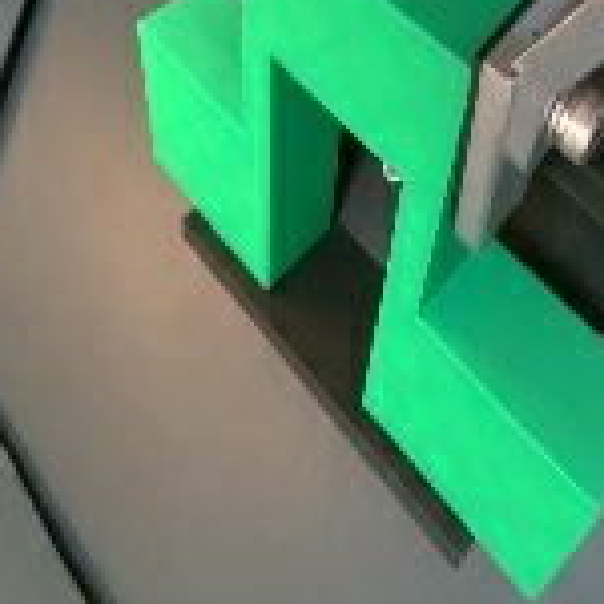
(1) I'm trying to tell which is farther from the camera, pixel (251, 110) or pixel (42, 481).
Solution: pixel (42, 481)
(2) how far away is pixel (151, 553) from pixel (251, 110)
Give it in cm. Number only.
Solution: 17.7
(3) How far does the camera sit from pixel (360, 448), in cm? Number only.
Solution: 19.0
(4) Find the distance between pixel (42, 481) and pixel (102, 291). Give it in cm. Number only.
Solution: 8.2
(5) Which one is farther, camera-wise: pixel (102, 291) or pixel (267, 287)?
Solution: pixel (102, 291)
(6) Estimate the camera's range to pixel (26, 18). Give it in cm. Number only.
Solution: 31.3
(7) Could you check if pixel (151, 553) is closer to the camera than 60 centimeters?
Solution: yes
